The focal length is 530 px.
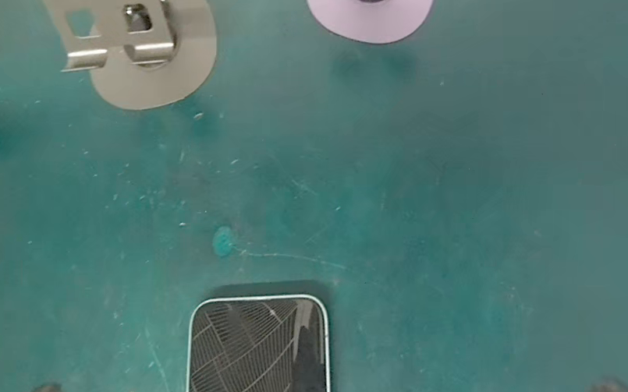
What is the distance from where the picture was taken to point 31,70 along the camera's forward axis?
0.332m

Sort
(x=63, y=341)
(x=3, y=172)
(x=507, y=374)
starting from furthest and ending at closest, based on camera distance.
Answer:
1. (x=3, y=172)
2. (x=63, y=341)
3. (x=507, y=374)

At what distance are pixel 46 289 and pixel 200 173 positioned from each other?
4.00 inches

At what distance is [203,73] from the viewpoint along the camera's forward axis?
32.3 centimetres

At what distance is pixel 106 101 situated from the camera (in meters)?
0.324

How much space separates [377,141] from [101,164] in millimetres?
164

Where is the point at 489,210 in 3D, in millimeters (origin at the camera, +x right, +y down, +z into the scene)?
(98, 6, 293)

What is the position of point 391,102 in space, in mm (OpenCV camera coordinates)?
(47, -54, 310)

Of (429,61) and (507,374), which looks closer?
(507,374)

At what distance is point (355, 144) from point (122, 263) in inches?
5.69

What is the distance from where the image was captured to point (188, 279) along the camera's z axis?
0.298 metres

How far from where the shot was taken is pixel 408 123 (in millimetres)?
307

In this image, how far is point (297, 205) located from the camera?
0.991ft

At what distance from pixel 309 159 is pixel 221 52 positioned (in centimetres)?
8.8

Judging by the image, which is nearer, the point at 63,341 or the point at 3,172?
the point at 63,341

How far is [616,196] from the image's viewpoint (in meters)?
0.290

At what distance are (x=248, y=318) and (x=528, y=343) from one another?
0.143 metres

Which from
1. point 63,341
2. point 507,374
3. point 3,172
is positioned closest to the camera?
point 507,374

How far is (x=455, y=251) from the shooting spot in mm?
290

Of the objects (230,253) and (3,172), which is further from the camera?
(3,172)

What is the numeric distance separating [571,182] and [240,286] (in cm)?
19.0

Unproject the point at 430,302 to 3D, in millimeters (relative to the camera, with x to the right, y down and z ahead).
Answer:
(62, 50, 286)

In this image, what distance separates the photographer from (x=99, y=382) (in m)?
0.291
